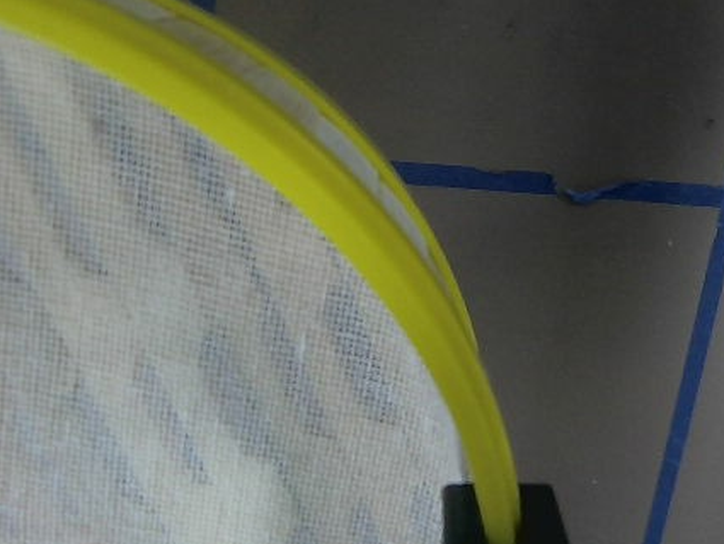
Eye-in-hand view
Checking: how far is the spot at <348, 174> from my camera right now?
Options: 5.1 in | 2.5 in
5.1 in
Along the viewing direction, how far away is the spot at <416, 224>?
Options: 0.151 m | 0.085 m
0.151 m
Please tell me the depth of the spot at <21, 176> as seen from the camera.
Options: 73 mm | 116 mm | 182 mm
182 mm
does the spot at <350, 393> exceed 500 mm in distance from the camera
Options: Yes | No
No
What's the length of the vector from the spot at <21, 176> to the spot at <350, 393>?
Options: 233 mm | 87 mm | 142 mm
87 mm
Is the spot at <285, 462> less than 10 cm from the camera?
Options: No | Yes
No
